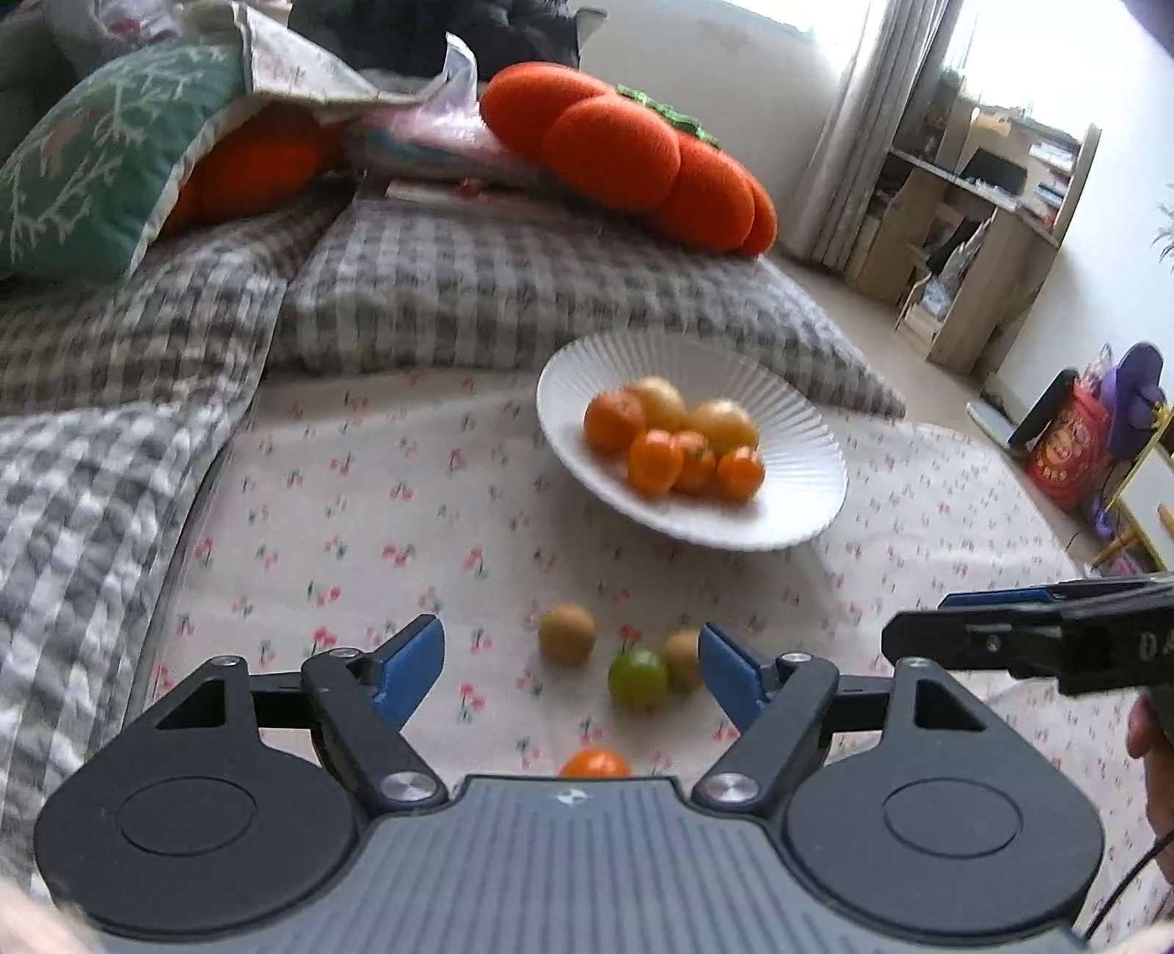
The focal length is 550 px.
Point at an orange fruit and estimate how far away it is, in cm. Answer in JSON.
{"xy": [613, 422], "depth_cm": 31.4}
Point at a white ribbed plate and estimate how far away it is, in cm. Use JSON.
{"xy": [797, 501], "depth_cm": 32.4}
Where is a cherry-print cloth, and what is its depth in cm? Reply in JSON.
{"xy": [365, 505], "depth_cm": 29.6}
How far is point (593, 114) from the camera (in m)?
0.400
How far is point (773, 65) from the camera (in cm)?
162.8
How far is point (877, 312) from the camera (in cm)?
194.7
